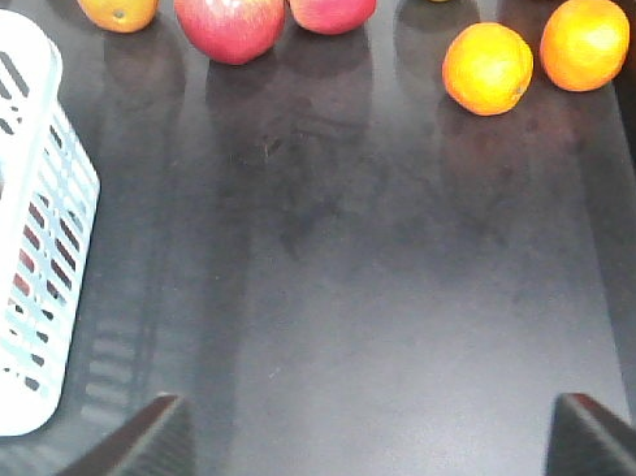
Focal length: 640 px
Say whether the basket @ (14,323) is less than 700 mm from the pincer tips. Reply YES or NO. YES
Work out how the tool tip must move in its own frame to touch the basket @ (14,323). 213 mm left, then 92 mm down, then 260 mm forward
